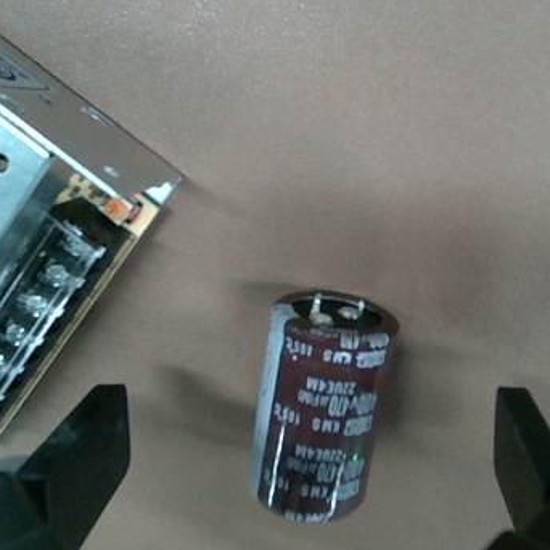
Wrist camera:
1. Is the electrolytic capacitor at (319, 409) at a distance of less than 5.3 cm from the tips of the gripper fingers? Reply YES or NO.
YES.
